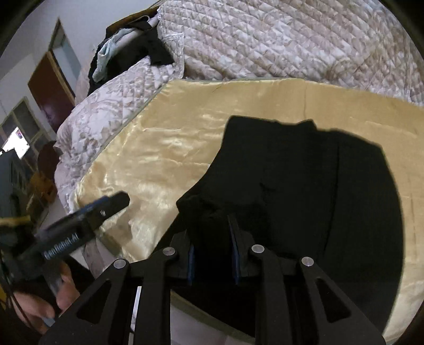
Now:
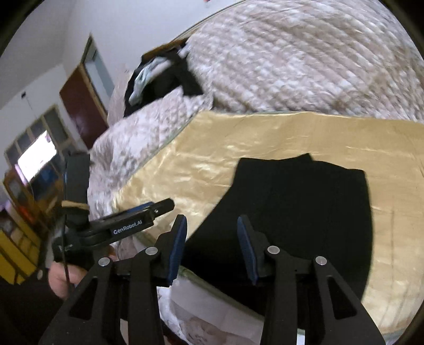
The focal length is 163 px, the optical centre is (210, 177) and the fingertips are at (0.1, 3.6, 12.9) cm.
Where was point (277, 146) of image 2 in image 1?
[264, 114]
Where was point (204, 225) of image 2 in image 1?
[177, 221]
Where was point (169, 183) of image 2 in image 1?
[133, 166]
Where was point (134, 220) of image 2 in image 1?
[67, 235]
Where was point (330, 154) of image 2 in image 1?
[329, 125]
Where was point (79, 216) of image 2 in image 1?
[11, 235]
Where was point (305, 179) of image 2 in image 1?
[311, 153]
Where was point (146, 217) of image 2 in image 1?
[84, 227]
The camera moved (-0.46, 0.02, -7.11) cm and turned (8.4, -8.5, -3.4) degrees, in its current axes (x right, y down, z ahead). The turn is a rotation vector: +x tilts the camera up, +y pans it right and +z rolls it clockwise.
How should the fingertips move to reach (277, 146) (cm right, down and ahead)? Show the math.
In image 1: (264, 114)
Lens distortion: small
Corrected for the turn = (264, 114) rotated by (-8.4, 8.5, 3.4) degrees = (292, 141)
Parallax in x = 292 - 277 = 15 px
Pixels from centre = 292 - 210 = 82 px
Depth = (focal length · move right - pixels from centre · move ahead) / parallax = (163 · (-0.46) - 82 · (-7.11)) / 15 = (-74.98 - (-583.02)) / 15 = 508.04 / 15 = 33.9 cm
Right of the camera ≈ 14.9 cm
Down from the camera ≈ -7.0 cm
From the fingertips = (right, down, depth) - fingertips = (14.9, -7.0, 33.9) - (0.1, 3.6, 12.9) = (14.8, -10.6, 21.0) cm
Between the fingers? no
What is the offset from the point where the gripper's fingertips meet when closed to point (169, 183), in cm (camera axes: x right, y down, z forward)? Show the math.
In image 1: (133, 166)
Lens distortion: small
Corrected for the turn = (133, 166) rotated by (-8.4, 8.5, 3.4) degrees = (161, 186)
Parallax in x = 161 - 169 = -8 px, too small to triangulate
Depth ≈ 35.6 cm
Right of the camera ≈ -9.3 cm
Down from the camera ≈ 1.4 cm
From the fingertips = (right, down, depth) - fingertips = (-9.3, 1.4, 35.6) - (0.1, 3.6, 12.9) = (-9.4, -2.2, 22.7) cm
Between the fingers? no
